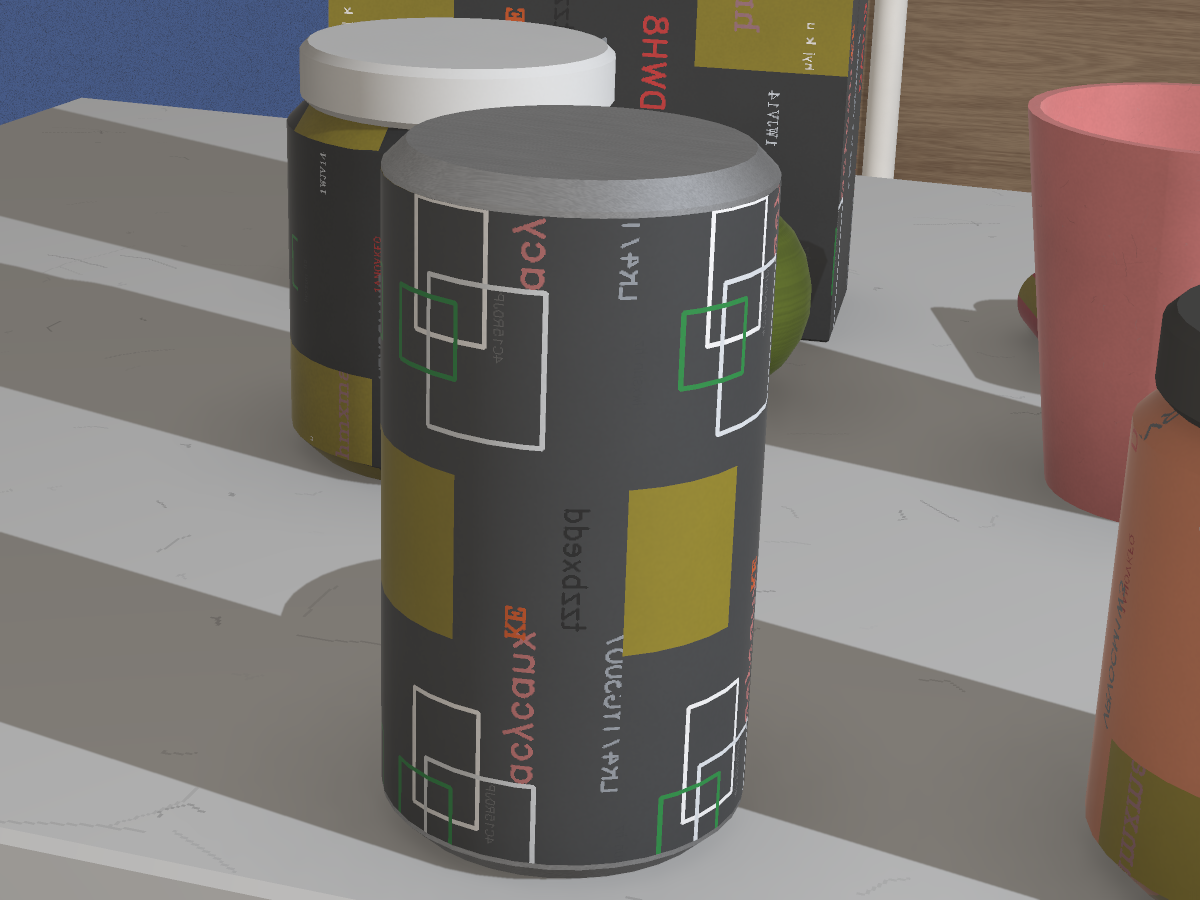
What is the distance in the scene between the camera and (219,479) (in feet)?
1.80

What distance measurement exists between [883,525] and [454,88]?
0.15 m

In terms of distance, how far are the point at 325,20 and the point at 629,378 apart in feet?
12.53

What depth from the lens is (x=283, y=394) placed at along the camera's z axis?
612 mm

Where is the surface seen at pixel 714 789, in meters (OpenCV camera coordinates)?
(0.020, 0.059, 0.380)

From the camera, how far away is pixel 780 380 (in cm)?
63.8

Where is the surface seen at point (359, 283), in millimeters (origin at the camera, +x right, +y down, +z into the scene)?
(-58, -40, 530)

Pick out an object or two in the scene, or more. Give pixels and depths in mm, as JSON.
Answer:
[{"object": "can", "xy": [571, 479], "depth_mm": 347}]

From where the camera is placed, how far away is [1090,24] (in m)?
1.85

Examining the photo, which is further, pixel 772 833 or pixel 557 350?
pixel 772 833

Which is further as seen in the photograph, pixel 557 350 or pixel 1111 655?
pixel 1111 655

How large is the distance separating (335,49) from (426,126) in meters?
0.17

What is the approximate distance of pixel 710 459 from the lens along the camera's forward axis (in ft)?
1.16

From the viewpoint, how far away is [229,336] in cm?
66.1

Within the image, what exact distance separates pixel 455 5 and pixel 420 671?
0.34m

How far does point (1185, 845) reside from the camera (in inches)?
14.16

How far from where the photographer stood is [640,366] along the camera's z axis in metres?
0.34

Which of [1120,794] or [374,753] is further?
[374,753]
